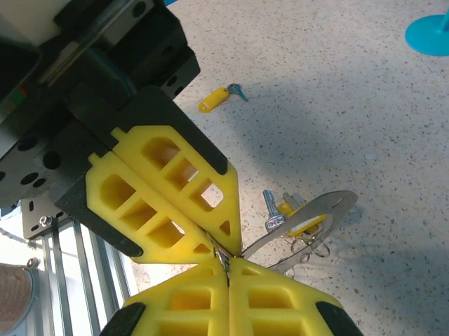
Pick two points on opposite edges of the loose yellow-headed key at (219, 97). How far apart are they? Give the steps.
Real span: about 6.2 cm
Endpoints: (198, 104), (242, 91)
Apparent span = sqrt((242 - 198)^2 + (104 - 91)^2) = 46 px
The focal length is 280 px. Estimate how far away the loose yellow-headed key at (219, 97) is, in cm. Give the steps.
Distance from the camera = focal length * real span / apparent span = 280 * 6.2 / 46 = 37.7 cm
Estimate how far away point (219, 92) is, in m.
0.38
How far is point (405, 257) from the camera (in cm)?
24.1
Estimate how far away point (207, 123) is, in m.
0.36
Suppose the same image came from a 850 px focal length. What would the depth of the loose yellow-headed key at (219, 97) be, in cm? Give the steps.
Distance from the camera = focal length * real span / apparent span = 850 * 6.2 / 46 = 114.6 cm
